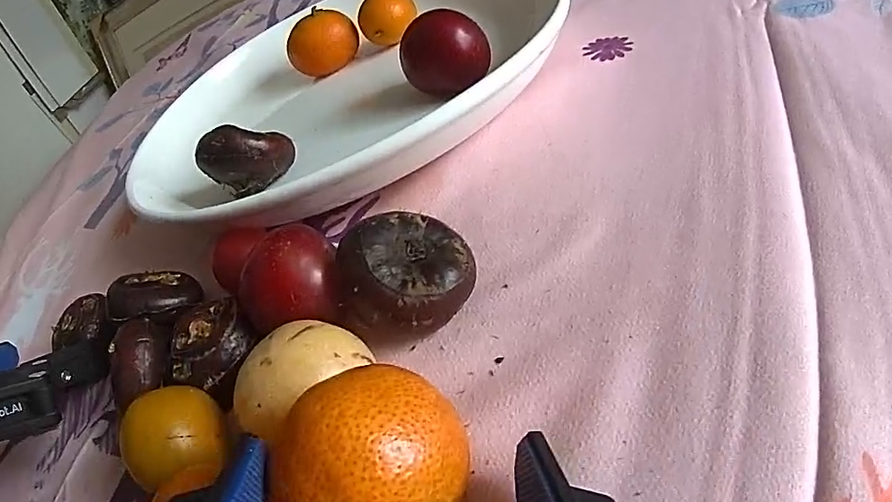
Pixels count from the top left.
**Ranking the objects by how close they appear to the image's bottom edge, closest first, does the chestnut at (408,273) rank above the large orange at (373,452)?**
No.

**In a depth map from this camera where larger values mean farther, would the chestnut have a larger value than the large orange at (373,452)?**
Yes.

